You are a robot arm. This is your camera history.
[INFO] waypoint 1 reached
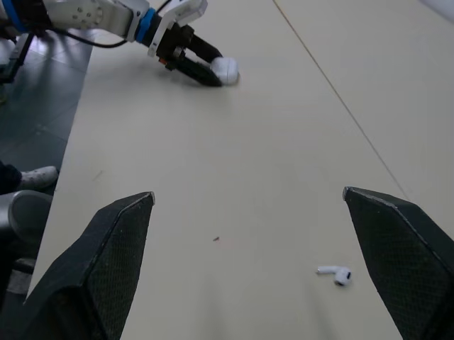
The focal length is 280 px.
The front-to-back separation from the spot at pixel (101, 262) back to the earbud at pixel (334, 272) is 19 cm.
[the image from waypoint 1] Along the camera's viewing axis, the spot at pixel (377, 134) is 37 cm out.
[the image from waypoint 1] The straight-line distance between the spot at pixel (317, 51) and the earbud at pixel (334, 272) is 40 cm.
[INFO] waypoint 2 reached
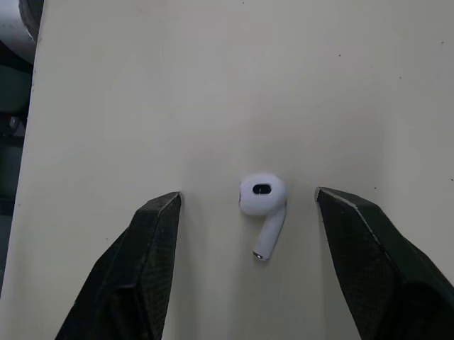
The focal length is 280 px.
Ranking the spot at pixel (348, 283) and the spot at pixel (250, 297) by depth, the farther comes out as the spot at pixel (250, 297).
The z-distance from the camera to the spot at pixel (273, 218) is 10 cm.
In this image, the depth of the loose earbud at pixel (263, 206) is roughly 10 cm.
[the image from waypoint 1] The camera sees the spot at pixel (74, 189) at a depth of 30 cm.
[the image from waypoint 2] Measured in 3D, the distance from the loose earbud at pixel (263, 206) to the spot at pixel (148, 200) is 4 cm.
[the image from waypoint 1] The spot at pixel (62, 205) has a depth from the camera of 29 cm.
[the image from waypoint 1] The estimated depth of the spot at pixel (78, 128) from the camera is 36 cm.
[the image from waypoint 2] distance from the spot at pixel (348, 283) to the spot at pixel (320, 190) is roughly 3 cm
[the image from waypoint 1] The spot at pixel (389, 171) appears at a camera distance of 33 cm.
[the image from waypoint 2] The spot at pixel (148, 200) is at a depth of 10 cm.
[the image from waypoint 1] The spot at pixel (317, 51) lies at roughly 50 cm from the camera.
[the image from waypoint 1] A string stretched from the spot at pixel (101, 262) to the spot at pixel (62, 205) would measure 27 cm.
